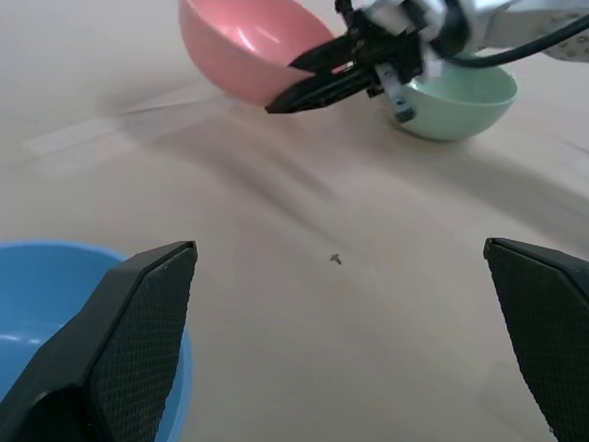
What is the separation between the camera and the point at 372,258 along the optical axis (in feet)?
0.87

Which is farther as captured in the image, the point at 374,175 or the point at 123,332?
the point at 374,175

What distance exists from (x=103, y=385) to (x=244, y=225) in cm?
21.9

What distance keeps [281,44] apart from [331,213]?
0.17 metres

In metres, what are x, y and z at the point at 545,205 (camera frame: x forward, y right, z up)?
(0.328, 0.197, 0.012)

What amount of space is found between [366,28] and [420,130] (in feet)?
0.42

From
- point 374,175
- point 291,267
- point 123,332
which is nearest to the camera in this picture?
point 123,332

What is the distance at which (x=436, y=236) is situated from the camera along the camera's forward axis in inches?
11.32

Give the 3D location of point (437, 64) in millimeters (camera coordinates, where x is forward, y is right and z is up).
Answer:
(299, 102, 112)

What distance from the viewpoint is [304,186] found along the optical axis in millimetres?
311

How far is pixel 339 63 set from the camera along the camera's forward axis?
11.79 inches

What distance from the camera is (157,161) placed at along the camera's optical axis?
12.55 inches

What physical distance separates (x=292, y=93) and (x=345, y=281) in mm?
143

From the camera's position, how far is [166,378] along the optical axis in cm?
8.0

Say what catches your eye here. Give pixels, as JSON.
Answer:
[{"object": "pale mint-green plastic bowl", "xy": [465, 102]}]

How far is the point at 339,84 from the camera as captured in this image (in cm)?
29.9

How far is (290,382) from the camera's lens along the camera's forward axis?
0.20 metres
